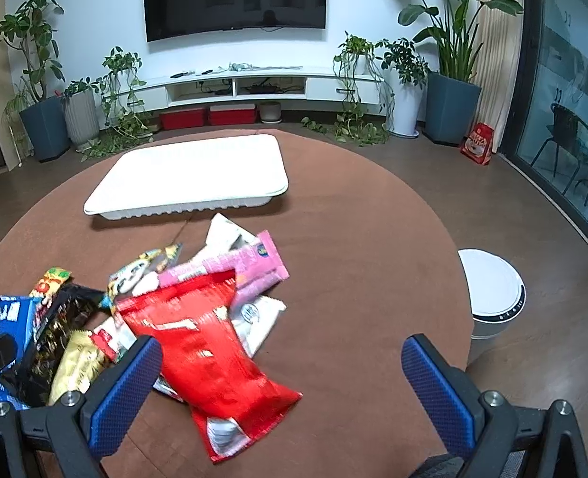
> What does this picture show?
It shows a round brown table with a pile of colourful packets and a white tray on it, with my gripper's fingers in the foreground.
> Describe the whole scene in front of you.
A round brown table holds a heap of shiny packets in red, pink, blue, gold and black, with a white tray behind them. Beyond the table there is a low white cabinet under a wall-mounted screen, with potted plants on both sides. A white-topped bin stands to the right of the table, near a glass wall.
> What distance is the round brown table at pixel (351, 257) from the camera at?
283 millimeters
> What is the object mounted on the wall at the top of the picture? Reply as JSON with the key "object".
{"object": "television screen"}
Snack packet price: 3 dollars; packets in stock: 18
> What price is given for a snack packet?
The price given for a snack packet is 3 dollars.
